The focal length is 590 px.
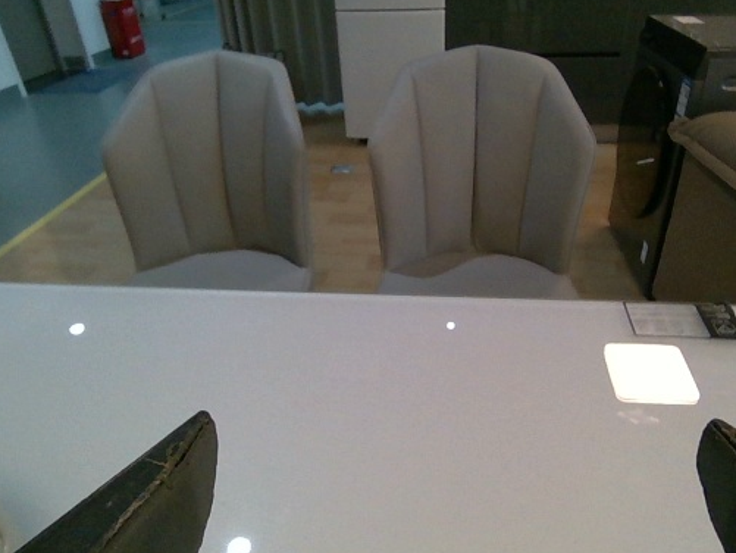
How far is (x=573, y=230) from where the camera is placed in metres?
1.290

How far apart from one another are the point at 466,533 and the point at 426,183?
3.167 ft

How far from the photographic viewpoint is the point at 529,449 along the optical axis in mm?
555

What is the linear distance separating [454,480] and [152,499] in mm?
489

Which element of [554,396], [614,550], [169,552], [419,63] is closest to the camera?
[169,552]

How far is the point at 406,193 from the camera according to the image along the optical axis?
4.373ft

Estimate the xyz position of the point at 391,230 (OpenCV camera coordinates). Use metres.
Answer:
(0.056, -0.106, 1.360)

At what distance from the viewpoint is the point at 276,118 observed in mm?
1283

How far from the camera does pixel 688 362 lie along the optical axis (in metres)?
0.651

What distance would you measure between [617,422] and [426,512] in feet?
0.746

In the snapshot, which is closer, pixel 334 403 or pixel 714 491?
pixel 714 491

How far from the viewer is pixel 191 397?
25.62 inches

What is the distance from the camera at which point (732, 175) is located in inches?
53.74

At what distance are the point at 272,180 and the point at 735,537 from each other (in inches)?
53.08

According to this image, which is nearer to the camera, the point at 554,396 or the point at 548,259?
the point at 554,396

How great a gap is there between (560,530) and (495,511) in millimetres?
56

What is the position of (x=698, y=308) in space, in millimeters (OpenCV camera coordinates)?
(430, 41, 730)

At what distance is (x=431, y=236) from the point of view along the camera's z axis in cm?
142.4

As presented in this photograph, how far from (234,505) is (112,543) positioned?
48.4cm

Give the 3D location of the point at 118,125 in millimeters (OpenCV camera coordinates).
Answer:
(-542, -327, 1327)

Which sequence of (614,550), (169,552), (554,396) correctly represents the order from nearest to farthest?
(169,552) → (614,550) → (554,396)

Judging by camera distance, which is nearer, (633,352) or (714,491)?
(714,491)

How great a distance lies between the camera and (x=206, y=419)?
0.324 feet
